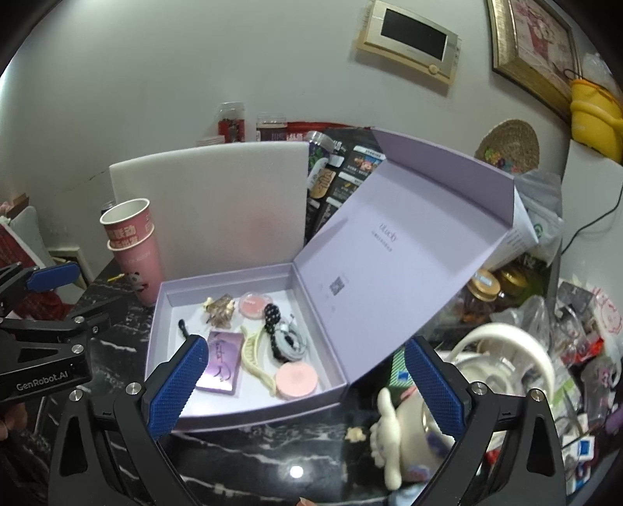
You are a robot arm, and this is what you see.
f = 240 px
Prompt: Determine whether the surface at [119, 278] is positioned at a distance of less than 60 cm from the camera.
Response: Yes

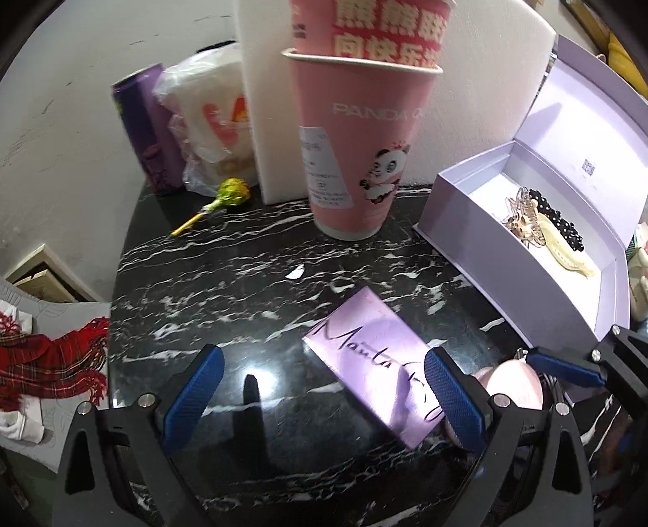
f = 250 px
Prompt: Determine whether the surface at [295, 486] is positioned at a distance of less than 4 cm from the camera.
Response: No

